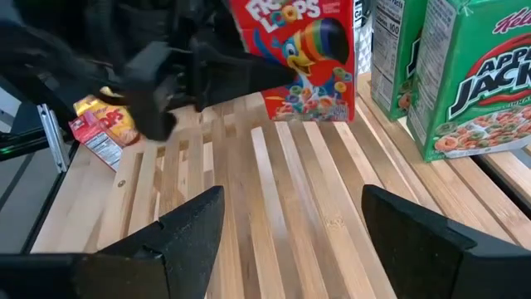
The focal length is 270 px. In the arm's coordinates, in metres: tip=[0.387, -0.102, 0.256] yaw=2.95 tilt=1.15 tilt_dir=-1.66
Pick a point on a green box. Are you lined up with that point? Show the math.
Green box: pixel (469, 115)
Spot straight below the gripper: (318, 278)
Gap right in the picture ~ 0.113 m
Gap up in the picture ~ 0.075 m
Picture right, in the arm's axes = (cos(yaw), sin(yaw)) = (cos(2.95), sin(2.95)) = (-0.982, 0.190)
Picture up, in the arm's axes = (-sin(yaw), cos(yaw)) = (-0.190, -0.982)
Move = gap right * picture right + gap up * picture up = 0.113 * (-0.982, 0.190) + 0.075 * (-0.190, -0.982) = (-0.125, -0.052) m
New position = tip + move = (0.387, -0.102) + (-0.125, -0.052) = (0.262, -0.154) m
Distance to move = sqrt((-0.125)**2 + (-0.052)**2) = 0.135 m
Lined up (within 0.02 m)? 0.135 >= 0.02, so no
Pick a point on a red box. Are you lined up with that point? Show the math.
Red box: pixel (297, 32)
Spot straight below the gripper: (318, 278)
Gap right in the picture ~ 0.011 m (measured in the arm's xy plane; from this camera angle, the point appears left of the landing spot)
Gap up in the picture ~ 0.120 m
Picture right, in the arm's axes = (cos(yaw), sin(yaw)) = (cos(2.95), sin(2.95)) = (-0.982, 0.190)
Picture up, in the arm's axes = (-sin(yaw), cos(yaw)) = (-0.190, -0.982)
Move = gap right * picture right + gap up * picture up = 0.011 * (-0.982, 0.190) + 0.120 * (-0.190, -0.982) = (-0.034, -0.116) m
New position = tip + move = (0.387, -0.102) + (-0.034, -0.116) = (0.353, -0.218) m
Distance to move = sqrt((-0.034)**2 + (-0.116)**2) = 0.121 m
Lined up (within 0.02 m)? 0.121 >= 0.02, so no
